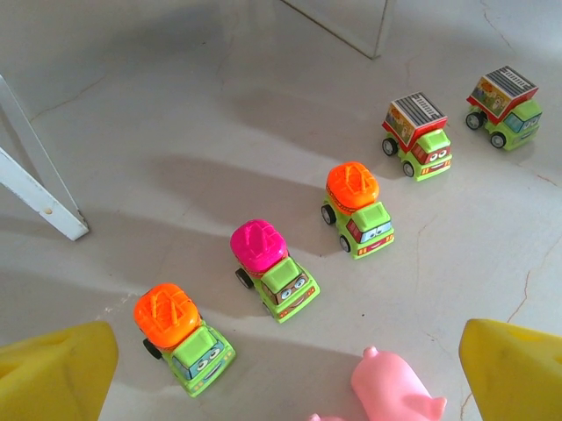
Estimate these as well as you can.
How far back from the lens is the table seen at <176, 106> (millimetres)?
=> Roughly 285 millimetres
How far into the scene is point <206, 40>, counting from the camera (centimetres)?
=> Roughly 33.3 centimetres
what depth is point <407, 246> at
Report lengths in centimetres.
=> Roughly 21.5 centimetres
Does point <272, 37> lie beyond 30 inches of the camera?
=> No
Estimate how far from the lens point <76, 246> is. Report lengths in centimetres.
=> Roughly 22.0 centimetres
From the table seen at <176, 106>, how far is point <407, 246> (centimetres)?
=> Roughly 21.0 centimetres
